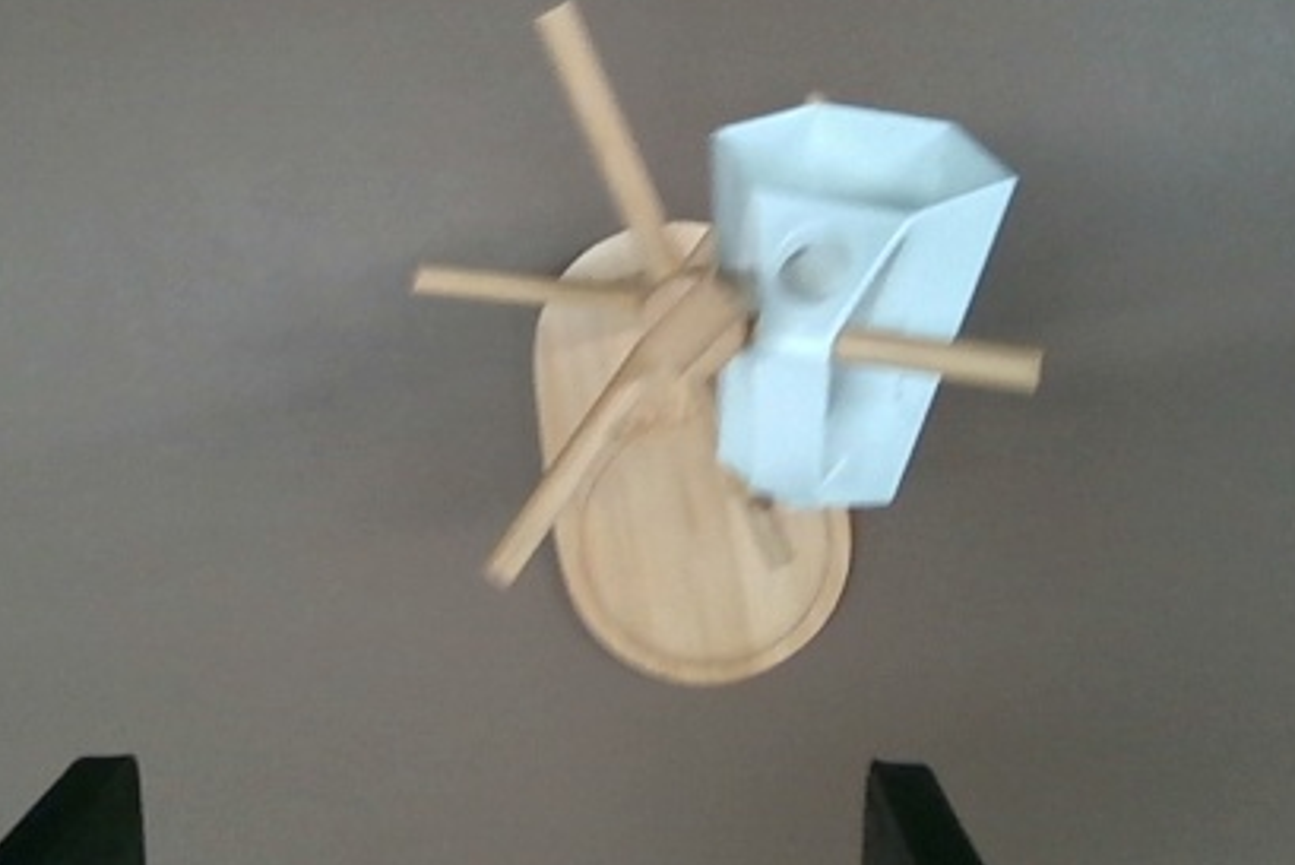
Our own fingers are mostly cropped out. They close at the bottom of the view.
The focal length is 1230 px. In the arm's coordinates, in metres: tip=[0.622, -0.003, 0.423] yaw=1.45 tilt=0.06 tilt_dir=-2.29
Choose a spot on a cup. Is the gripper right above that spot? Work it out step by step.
Cup: at (856, 312)
Where the gripper would land: (603, 454)
Error right in the picture ~ 0.075 m
Error up in the picture ~ 0.068 m
Picture right, in the arm's axes = (cos(yaw), sin(yaw)) = (cos(1.45), sin(1.45)) = (0.121, 0.993)
Picture up, in the arm's axes = (-sin(yaw), cos(yaw)) = (-0.993, 0.121)
Move = error right * picture right + error up * picture up = 0.075 * (0.121, 0.993) + 0.068 * (-0.993, 0.121) = (-0.058, 0.083) m
Goal = tip + move = (0.622, -0.003) + (-0.058, 0.083) = (0.564, 0.080) m
Length of the move = sqrt((-0.058)**2 + 0.083**2) = 0.101 m
Lined up (within 0.02 m)? 0.101 >= 0.02, so no
